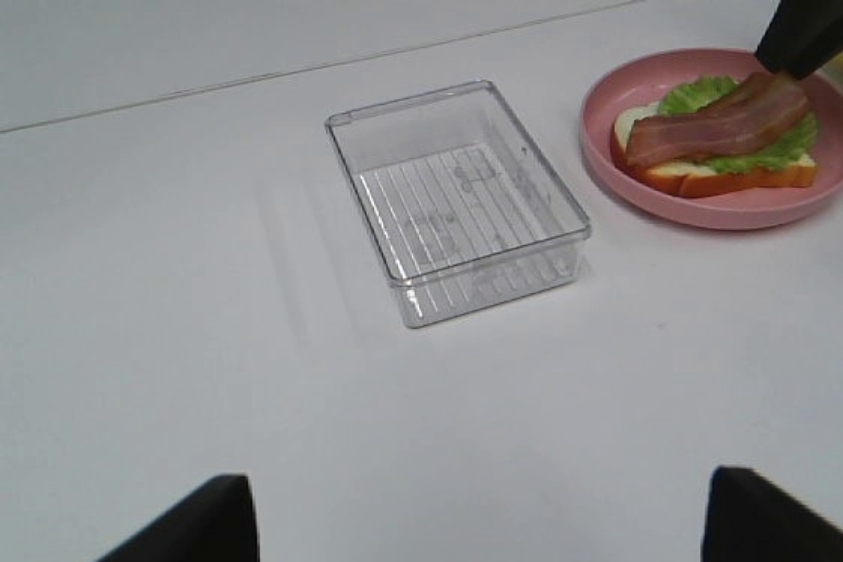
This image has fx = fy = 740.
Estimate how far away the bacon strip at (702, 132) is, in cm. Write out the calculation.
Physical size ≈ 13.6 cm
Opposite edges: (626, 161), (805, 94)
Apparent size = √((805 - 626)² + (161 - 94)²) = 191 px
Depth = focal length · physical size / apparent size = 740 · 13.6 / 191 = 52.7 cm
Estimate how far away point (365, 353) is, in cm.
46.4
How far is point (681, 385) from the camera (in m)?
0.441
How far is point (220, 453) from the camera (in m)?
0.420
